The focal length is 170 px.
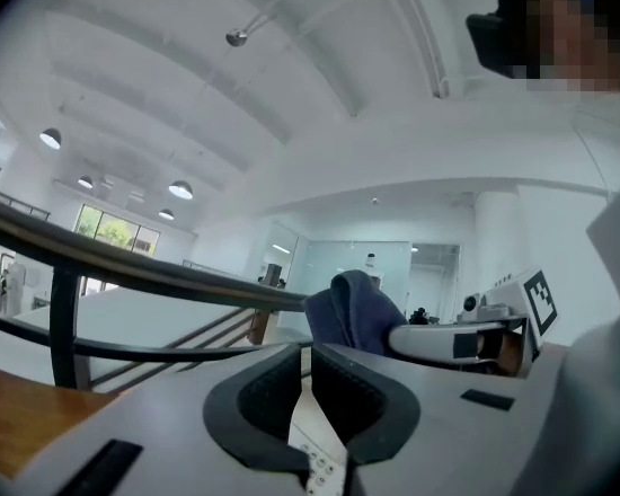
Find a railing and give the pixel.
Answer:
[114,263]

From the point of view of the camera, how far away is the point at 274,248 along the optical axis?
16.768ft

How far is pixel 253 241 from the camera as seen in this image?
12.725 feet

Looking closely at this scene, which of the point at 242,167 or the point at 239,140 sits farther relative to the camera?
the point at 242,167

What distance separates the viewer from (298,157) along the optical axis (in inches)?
136.78

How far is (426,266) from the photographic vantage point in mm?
4149

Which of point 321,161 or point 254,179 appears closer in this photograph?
point 321,161

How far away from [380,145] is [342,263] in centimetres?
327.9

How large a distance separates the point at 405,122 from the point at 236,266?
441.2cm

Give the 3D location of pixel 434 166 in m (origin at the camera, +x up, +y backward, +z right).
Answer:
(0.987, -1.664, 1.449)

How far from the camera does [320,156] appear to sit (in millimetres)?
2998

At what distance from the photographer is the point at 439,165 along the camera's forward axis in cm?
163.2

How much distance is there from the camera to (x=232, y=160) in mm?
4589

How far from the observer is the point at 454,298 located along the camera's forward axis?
2974 millimetres

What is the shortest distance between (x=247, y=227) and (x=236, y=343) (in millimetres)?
2867

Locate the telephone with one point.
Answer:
(324,463)

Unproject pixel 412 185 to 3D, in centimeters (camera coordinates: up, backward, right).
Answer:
(76.9, -183.0, 121.4)

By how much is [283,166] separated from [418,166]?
2.852m

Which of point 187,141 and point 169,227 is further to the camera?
point 169,227
